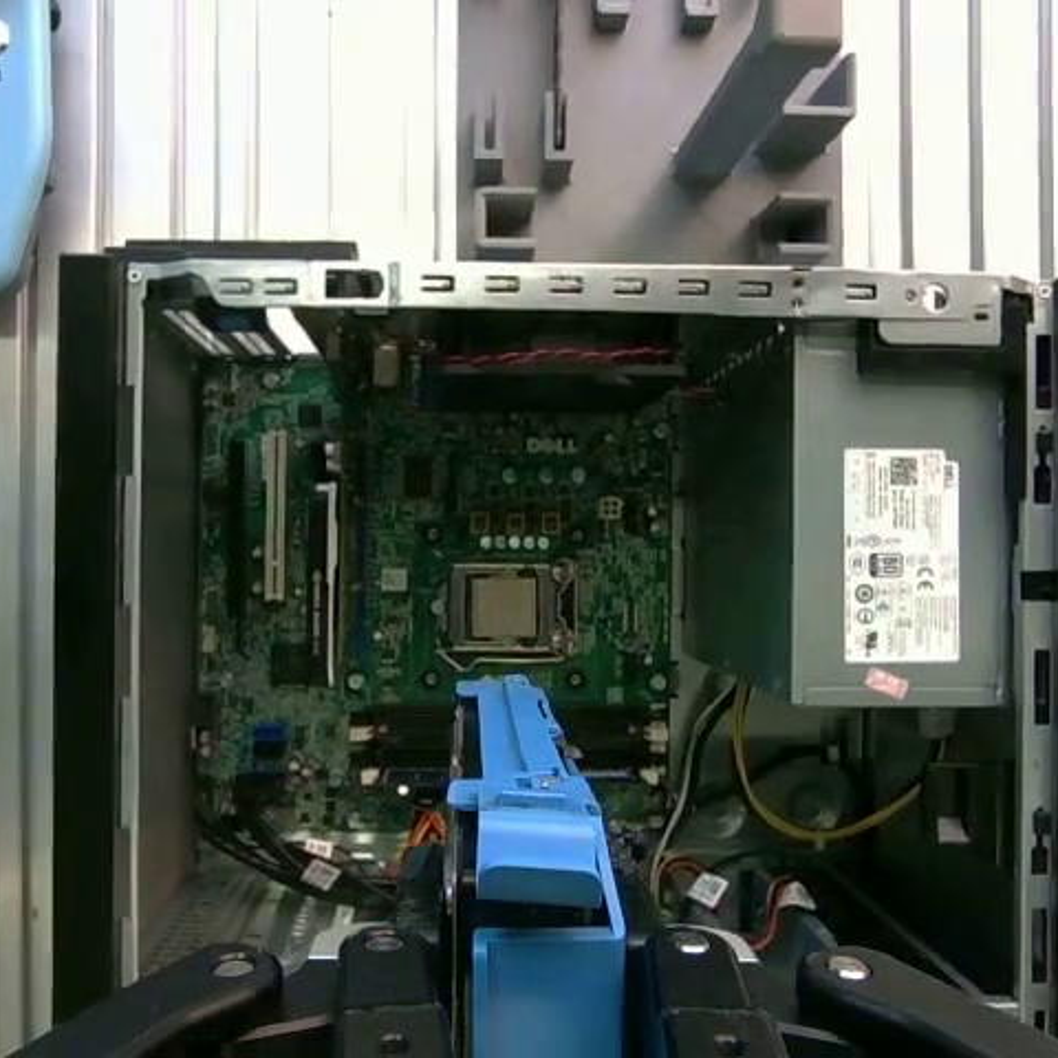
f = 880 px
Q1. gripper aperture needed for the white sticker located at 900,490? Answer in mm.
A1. About 41 mm.

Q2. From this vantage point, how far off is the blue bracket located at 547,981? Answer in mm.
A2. About 118 mm.

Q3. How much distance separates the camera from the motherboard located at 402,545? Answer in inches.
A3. About 18 in.

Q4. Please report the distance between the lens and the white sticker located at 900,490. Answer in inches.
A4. About 12 in.

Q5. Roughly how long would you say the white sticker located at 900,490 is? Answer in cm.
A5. About 8 cm.

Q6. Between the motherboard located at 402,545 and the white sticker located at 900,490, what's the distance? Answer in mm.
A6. About 235 mm.

